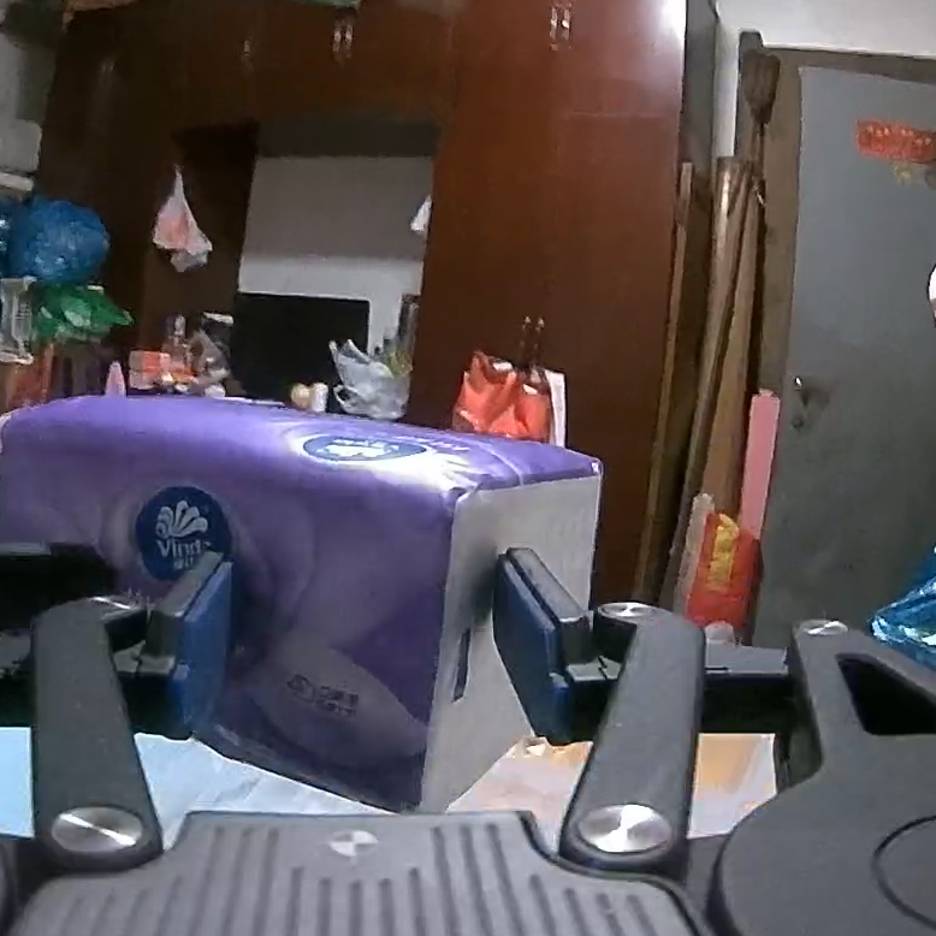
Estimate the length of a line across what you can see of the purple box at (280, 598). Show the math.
Actual size ≈ 6.0 cm
Opposite edges: (257, 763), (306, 414)
Size in pixels = √((306 - 257)² + (763 - 414)²) = 352 px
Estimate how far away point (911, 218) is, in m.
2.326
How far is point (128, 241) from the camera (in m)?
3.409
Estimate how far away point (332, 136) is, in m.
3.225
